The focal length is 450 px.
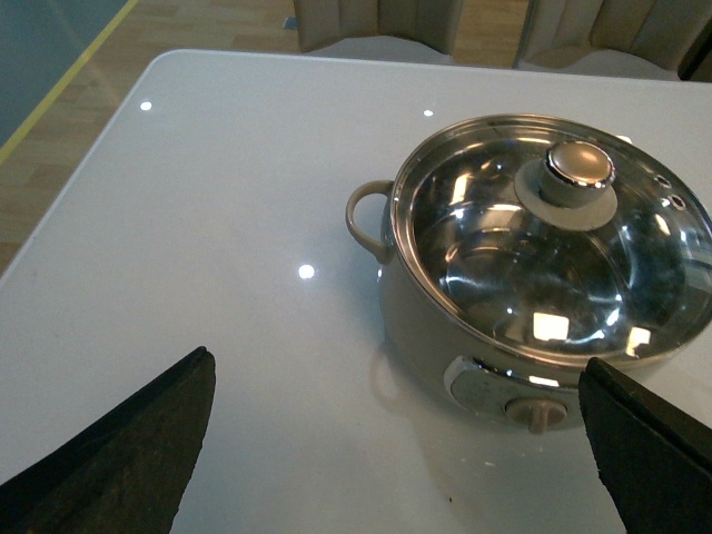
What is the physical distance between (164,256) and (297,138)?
244mm

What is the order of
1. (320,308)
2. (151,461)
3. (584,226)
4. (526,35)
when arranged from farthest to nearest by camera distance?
(526,35), (320,308), (584,226), (151,461)

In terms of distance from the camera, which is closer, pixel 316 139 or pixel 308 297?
pixel 308 297

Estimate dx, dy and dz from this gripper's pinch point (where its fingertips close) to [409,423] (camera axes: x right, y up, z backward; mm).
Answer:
(40, -111, -289)

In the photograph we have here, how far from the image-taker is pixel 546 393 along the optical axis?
273 millimetres

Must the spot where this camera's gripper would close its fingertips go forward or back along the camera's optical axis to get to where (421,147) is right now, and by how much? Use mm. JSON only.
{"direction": "forward", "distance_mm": 265}

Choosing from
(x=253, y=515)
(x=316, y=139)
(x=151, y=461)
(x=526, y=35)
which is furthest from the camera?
(x=526, y=35)

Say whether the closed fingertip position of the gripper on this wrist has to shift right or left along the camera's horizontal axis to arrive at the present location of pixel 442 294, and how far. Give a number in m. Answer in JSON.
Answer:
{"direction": "right", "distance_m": 0.049}

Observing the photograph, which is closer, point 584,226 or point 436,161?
point 584,226

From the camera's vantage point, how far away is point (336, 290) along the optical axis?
0.47m

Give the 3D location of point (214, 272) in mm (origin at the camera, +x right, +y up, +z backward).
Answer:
(-153, 2, -484)

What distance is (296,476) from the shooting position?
369mm

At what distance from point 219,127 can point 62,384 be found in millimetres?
389

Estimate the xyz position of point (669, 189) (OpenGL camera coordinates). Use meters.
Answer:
(0.240, 0.064, -0.336)

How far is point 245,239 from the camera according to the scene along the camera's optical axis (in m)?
0.51

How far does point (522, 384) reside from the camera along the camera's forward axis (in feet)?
0.90

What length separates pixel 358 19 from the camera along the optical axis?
1319 mm

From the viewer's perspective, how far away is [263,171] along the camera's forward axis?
575 millimetres

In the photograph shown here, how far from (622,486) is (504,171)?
0.35 m

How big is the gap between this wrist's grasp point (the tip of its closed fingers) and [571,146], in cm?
25.3

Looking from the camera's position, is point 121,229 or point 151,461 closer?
point 151,461

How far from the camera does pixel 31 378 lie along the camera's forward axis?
0.42 metres

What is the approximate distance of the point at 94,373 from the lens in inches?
16.55

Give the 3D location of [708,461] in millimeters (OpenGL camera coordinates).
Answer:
(55, -29, -69)

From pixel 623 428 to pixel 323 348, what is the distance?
0.36 m

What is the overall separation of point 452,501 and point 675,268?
241mm

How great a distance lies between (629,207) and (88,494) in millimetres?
384
